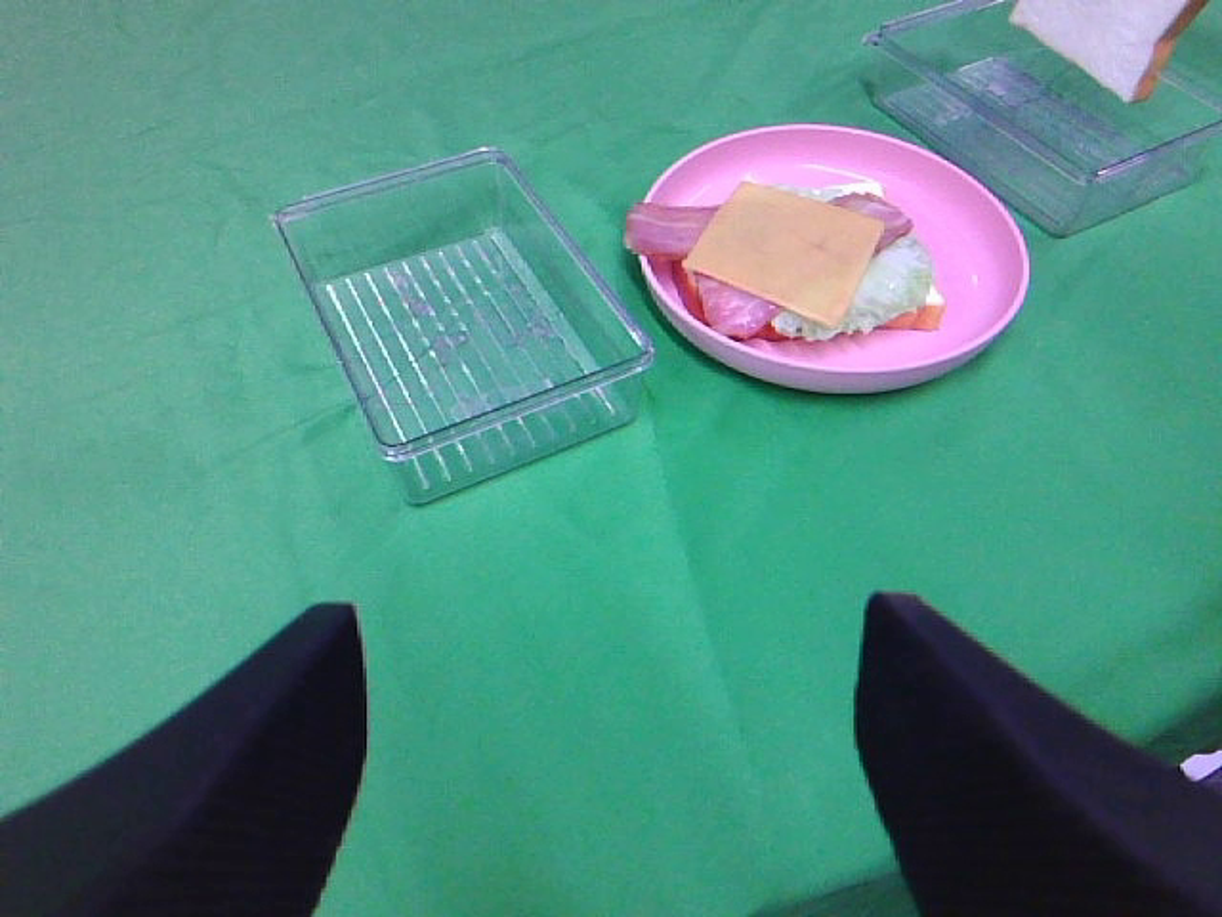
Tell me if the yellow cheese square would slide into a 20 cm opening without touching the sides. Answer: Yes.
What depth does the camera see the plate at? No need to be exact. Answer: 54 cm.
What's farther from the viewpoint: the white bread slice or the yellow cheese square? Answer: The white bread slice.
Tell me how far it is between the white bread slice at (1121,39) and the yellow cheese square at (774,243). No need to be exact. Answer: 29 cm.
